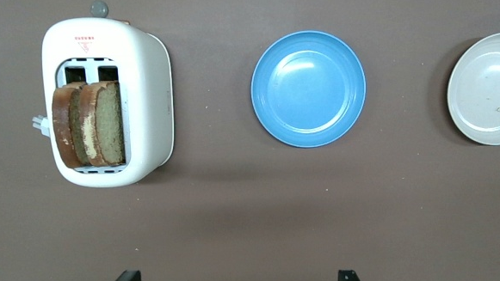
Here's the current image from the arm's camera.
Operator: What up/down adjustment of the end effector, in its own frame, centers it on the bread slice at (101, 121)? Answer in a sentence.
Robot: The bread slice at (101, 121) is 7.7 cm up.
Operator: The bread slice at (101, 121), left or right of the fingertips, and how much? Answer in a sentence.
Robot: That's 18.0 cm to the left.
Operator: The white toaster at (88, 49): left or right of the hand? Tell me briefly.
Robot: From what I can see, left.
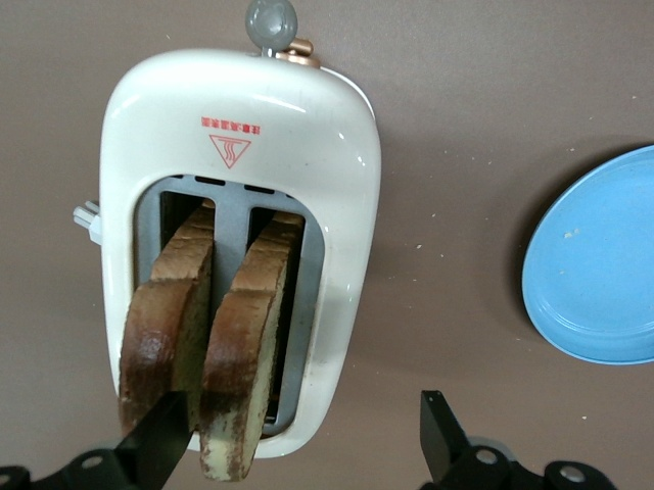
Operator: What up/down adjustment of the end effector, in its own frame, centers it on the round blue plate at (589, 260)? Answer in a sentence.
Robot: The round blue plate is 3.7 cm up.
Operator: The round blue plate, left or right of the fingertips, and how much? Answer in a sentence.
Robot: That's 23.3 cm to the right.
Operator: The bread slice at (239, 362): left or right of the hand? Tell me briefly.
Robot: From what I can see, left.
